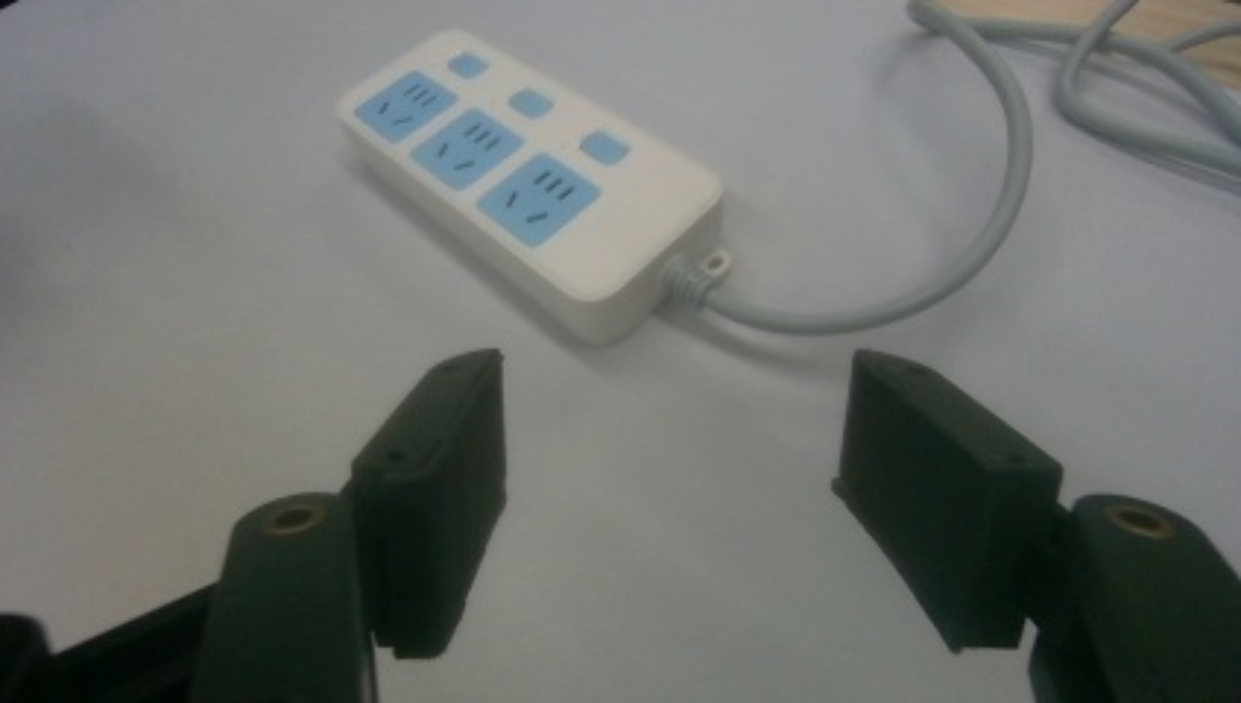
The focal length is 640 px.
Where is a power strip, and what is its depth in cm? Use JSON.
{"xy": [580, 203], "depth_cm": 22.3}
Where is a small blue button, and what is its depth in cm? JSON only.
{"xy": [604, 147], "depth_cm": 23.6}
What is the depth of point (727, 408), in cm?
21.1
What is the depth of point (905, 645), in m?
0.17
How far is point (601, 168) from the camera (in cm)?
23.1
